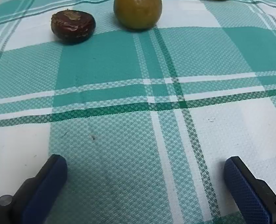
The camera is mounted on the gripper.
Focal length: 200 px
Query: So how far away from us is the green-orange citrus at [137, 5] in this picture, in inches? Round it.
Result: 7
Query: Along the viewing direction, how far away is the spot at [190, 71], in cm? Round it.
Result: 16
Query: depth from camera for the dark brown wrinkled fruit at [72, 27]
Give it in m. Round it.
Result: 0.17
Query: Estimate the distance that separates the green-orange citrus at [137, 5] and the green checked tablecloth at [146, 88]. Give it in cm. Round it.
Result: 8
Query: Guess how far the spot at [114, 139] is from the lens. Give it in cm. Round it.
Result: 12
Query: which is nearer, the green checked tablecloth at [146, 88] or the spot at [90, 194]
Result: spot at [90, 194]
